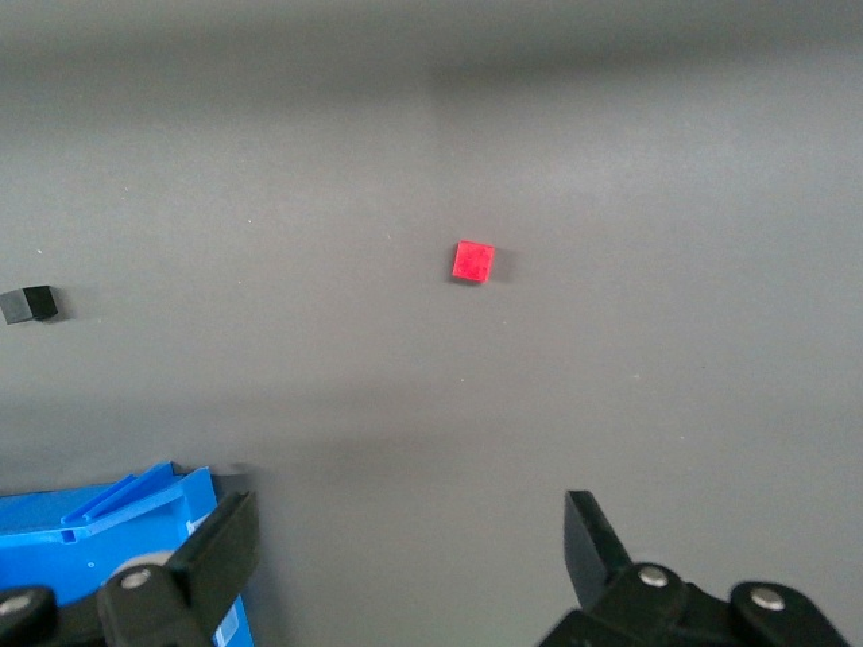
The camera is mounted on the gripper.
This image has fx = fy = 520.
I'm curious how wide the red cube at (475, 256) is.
Close to 4 cm.

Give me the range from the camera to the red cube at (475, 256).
The camera is 53 cm from the red cube at (475, 256).

